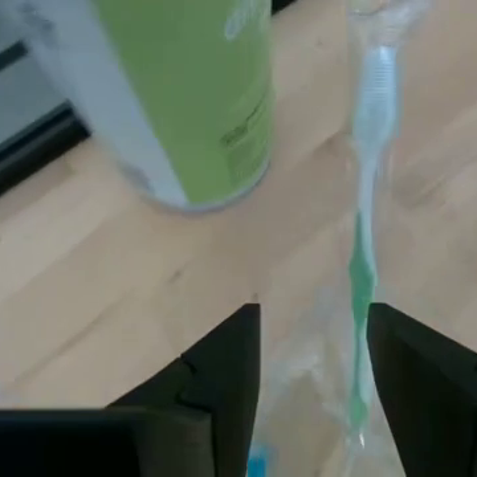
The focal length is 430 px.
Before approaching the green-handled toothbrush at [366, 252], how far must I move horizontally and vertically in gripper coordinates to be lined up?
The gripper should go 0.048 m right and 0.043 m down.

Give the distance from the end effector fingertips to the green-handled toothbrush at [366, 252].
0.169 m, roughly.

